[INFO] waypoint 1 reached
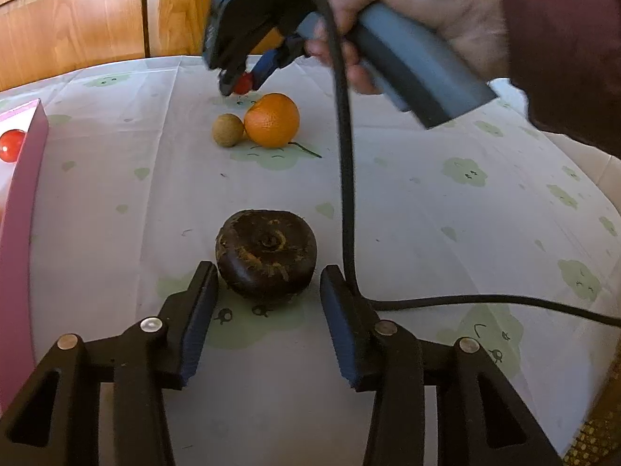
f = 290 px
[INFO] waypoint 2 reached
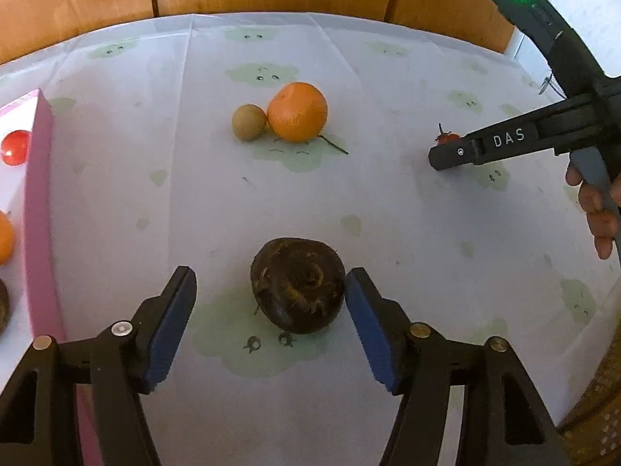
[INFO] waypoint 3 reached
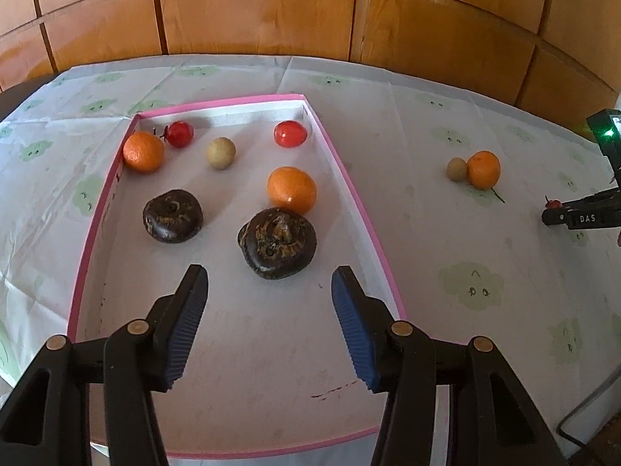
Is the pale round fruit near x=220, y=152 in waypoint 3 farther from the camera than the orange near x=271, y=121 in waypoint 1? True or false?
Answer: True
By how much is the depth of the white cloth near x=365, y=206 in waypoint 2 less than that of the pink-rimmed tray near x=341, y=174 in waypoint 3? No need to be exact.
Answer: 4 cm
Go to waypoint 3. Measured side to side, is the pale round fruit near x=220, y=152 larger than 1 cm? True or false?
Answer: True
